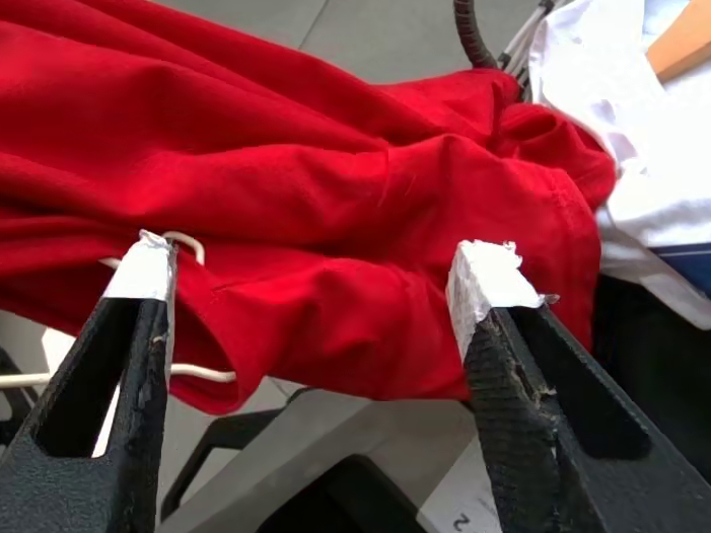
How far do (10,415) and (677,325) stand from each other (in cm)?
48.4

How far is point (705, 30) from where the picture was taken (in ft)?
1.252

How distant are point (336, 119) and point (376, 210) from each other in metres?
0.059

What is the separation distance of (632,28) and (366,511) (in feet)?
1.314

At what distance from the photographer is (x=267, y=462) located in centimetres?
60.8

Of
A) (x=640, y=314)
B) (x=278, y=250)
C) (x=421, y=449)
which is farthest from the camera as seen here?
(x=421, y=449)

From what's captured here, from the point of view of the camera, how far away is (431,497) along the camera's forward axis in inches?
20.32

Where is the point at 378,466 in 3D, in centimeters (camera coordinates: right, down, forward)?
(1.8, 16.6, 54.7)

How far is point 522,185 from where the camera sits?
1.225 feet

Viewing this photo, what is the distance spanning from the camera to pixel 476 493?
0.497 meters

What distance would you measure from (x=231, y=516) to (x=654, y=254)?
44.4 cm

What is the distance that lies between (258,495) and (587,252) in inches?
15.08

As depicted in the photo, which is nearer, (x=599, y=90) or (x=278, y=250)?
(x=278, y=250)

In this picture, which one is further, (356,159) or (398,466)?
(398,466)

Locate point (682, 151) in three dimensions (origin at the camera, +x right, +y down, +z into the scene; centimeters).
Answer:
(16.8, -5.9, 36.9)

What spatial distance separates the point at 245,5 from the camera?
3.509ft

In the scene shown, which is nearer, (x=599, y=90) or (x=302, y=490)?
(x=599, y=90)

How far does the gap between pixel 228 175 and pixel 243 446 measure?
17.15 inches

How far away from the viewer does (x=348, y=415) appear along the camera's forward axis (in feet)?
1.866

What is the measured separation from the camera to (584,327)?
0.388 metres

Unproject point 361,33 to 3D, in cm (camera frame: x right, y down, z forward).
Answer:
(0.5, -32.2, 92.8)

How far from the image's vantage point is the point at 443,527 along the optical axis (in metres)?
0.507

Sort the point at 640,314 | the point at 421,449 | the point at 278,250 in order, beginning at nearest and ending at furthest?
1. the point at 278,250
2. the point at 640,314
3. the point at 421,449
